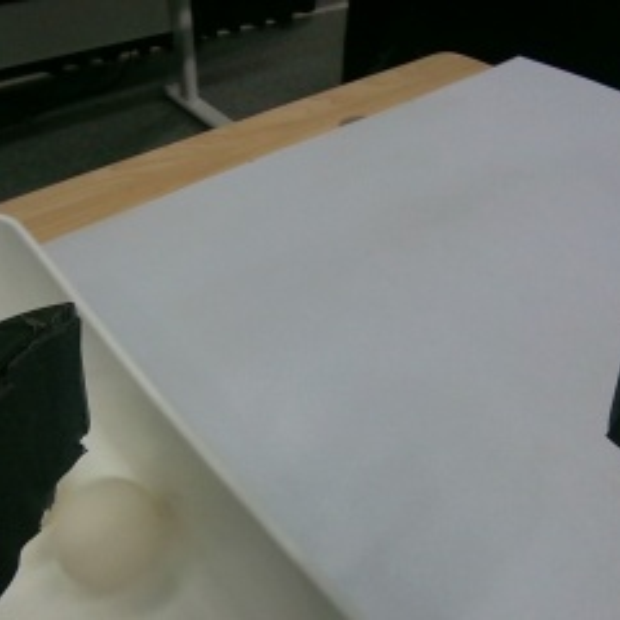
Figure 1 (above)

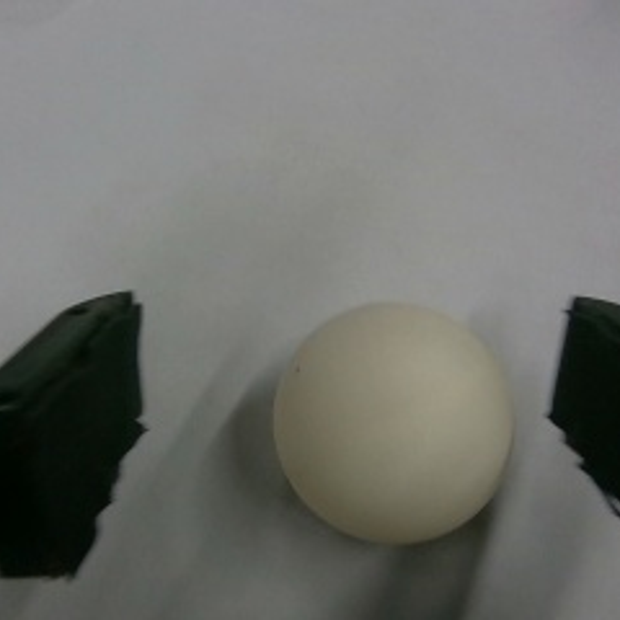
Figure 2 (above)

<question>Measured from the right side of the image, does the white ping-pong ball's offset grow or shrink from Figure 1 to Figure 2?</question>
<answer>shrink</answer>
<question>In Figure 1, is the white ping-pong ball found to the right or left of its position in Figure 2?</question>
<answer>left</answer>
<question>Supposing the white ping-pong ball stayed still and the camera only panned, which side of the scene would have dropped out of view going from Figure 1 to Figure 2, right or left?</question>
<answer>right</answer>
